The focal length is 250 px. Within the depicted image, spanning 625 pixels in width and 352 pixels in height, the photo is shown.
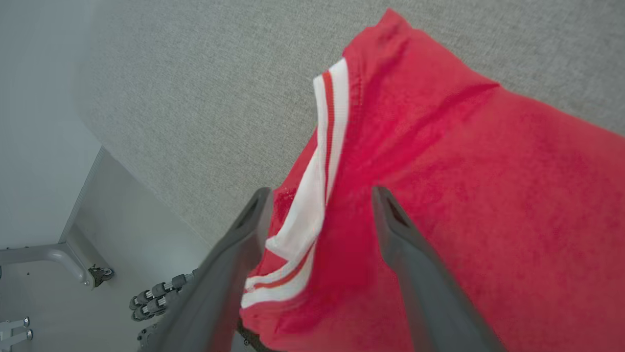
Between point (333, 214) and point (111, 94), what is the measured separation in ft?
0.943

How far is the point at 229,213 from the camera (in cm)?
19.2

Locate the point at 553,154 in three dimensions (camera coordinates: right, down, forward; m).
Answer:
(0.099, -0.009, 0.101)

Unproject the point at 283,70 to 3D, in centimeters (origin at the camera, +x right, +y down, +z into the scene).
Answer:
(-2.0, -7.3, 17.5)

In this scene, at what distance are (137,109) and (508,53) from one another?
0.973ft

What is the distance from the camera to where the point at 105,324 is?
0.680 m

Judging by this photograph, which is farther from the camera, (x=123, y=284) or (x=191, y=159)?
(x=123, y=284)

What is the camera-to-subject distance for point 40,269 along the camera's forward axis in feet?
2.339

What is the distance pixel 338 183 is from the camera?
0.125m

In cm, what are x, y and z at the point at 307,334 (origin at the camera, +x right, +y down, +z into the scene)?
(-0.3, 8.3, 13.0)

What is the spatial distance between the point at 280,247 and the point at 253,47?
5.83 inches

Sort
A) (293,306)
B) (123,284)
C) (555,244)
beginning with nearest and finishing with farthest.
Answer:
(555,244) < (293,306) < (123,284)

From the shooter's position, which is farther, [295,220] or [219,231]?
[219,231]

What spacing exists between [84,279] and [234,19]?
35.11 inches

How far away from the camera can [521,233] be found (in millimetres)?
105

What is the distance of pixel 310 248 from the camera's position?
0.124 meters

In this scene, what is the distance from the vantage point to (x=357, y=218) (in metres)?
0.125

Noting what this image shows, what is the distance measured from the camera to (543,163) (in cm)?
10.1

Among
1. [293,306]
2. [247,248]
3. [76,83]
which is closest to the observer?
[247,248]

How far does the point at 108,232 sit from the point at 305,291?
0.874m

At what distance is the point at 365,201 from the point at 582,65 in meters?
0.122

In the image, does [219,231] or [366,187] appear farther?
[219,231]

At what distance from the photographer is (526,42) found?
12.2 centimetres
